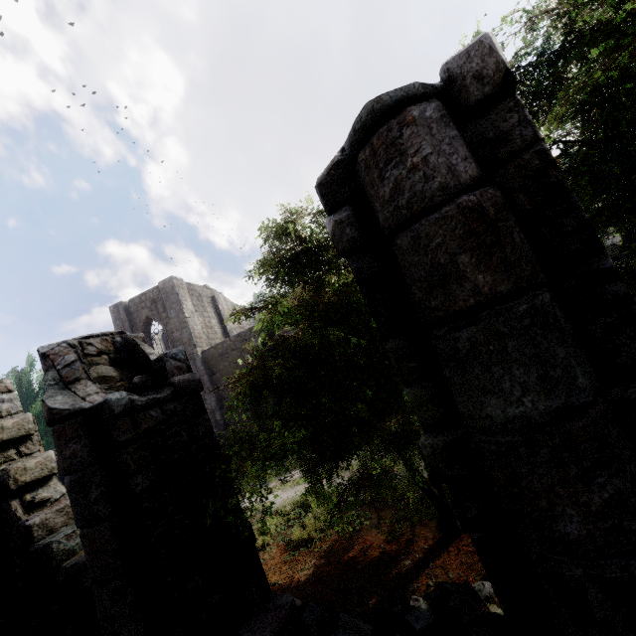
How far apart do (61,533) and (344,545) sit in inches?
238

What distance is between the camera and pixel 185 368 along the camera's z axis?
481 cm

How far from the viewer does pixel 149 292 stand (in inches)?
943

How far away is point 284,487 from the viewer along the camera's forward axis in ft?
43.3

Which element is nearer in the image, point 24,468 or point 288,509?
point 24,468

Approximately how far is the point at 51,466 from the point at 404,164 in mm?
8228

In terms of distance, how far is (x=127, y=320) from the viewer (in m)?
23.9

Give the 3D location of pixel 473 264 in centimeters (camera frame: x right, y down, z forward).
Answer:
(80, -27, 164)

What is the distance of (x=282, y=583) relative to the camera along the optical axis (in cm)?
746

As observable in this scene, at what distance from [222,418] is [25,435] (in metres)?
15.9

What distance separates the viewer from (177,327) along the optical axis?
22.9 m

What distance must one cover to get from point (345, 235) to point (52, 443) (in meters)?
32.1

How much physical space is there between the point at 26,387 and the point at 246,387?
3115cm

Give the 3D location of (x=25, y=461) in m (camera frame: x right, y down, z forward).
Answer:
(-5.52, 2.71, 6.00)

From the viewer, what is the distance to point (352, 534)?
835 centimetres

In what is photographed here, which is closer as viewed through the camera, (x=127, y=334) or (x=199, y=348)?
(x=127, y=334)

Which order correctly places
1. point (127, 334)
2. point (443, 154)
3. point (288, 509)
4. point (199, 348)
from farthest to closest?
point (199, 348) > point (288, 509) > point (127, 334) > point (443, 154)

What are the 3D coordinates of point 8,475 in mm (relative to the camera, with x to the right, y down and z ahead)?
(-5578, 2838, 5730)

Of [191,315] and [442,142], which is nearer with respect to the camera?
[442,142]

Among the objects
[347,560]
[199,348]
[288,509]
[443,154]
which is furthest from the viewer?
[199,348]

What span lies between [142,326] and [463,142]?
26194 millimetres

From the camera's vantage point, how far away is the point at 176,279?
23516mm

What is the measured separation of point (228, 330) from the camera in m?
27.6
